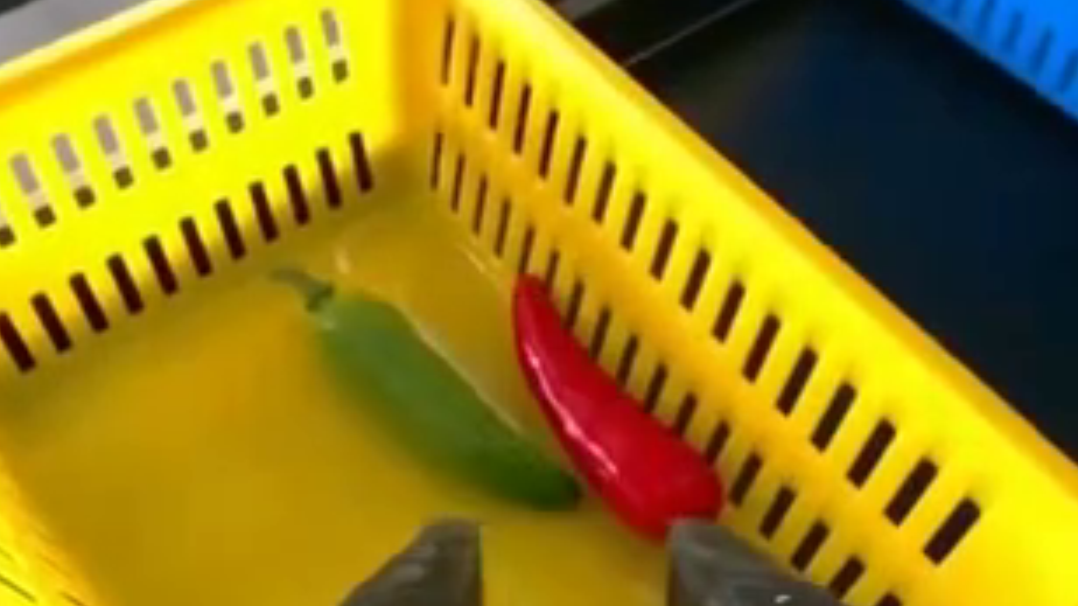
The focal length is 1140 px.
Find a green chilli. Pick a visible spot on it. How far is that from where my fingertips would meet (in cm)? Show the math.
Where the fingertips would meet: at (588, 579), depth ≈ 11.0 cm
Green chilli: at (414, 397), depth ≈ 19.1 cm
Forward = object depth - fingertip depth = 19.1 - 11.0 = 8.1 cm
Right of the fingertips ≈ -2.2 cm
Down from the fingertips ≈ -1.6 cm
Distance = √(forward² + right² + down²) = √(8.1² + (-2.2)² + (-1.6)²) = 8.5 cm
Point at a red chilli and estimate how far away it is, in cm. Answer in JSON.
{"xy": [607, 425], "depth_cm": 18.2}
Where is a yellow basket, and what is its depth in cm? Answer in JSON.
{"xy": [201, 162], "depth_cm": 19.5}
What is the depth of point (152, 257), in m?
0.204
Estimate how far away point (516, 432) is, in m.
0.194
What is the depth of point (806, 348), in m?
0.153
